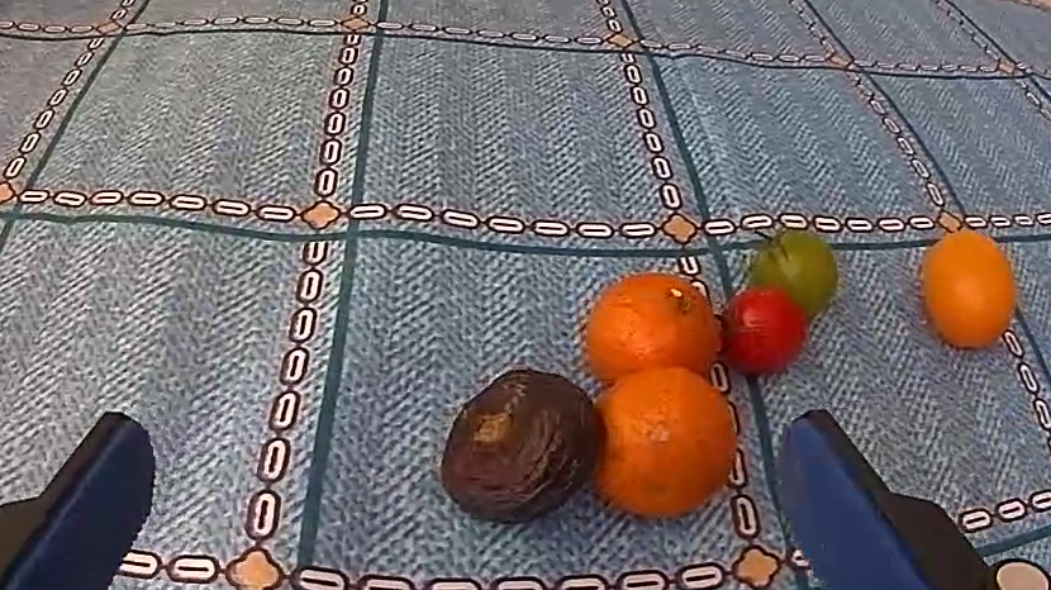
In the picture, if the lone orange at (965, 289) slid a little to the right, would the sideways gap between the lone orange at (965, 289) and the red fruit at (762, 331) widen?
yes
Which vertical line of a 3x3 composition grid lies farther from the green fruit at (794, 267): left or right?
left
If every pixel's y were replaced by height minus y, which side would the green fruit at (794, 267) land on, right or left?
right
To make space for a caption beside the lone orange at (965, 289), away from the red fruit at (762, 331), should the image be padded on the right or left edge?
right
